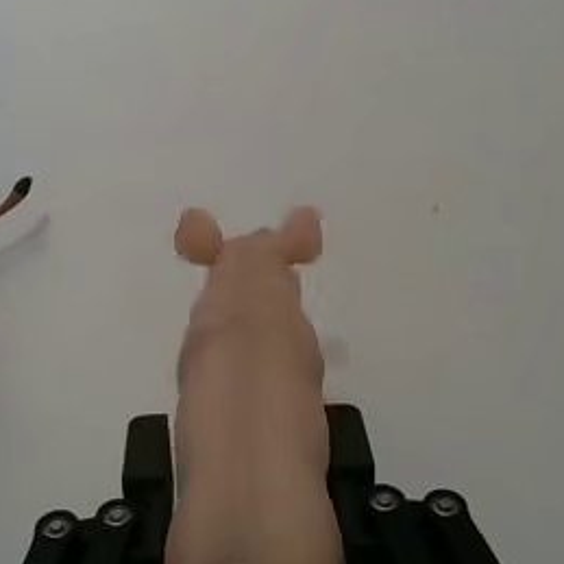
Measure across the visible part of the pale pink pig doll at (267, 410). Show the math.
True size: about 2.8 cm
Endpoints: (175, 416), (323, 407)
Size in the image = sqrt((323 - 175)^2 + (416 - 407)^2) = 148 px
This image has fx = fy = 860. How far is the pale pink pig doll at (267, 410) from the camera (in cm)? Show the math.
Distance = focal length * true size / size in the image = 860 * 2.8 / 148 = 16.3 cm
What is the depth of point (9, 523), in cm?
18.9
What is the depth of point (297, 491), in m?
0.149
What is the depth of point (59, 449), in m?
0.200
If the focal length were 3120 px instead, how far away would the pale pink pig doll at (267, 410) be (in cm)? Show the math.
Distance = focal length * true size / size in the image = 3120 * 2.8 / 148 = 59.0 cm
